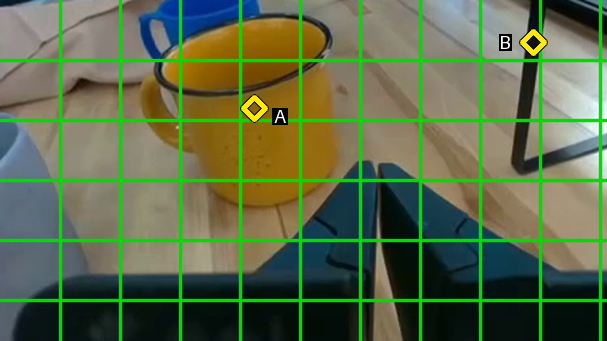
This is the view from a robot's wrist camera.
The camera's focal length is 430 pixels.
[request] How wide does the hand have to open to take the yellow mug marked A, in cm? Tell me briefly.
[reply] About 10 centimeters, judging by the image.
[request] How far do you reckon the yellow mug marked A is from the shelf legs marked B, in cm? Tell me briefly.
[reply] It's about 16 centimeters.
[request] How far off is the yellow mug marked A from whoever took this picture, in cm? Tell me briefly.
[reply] I'd estimate 24 centimeters.
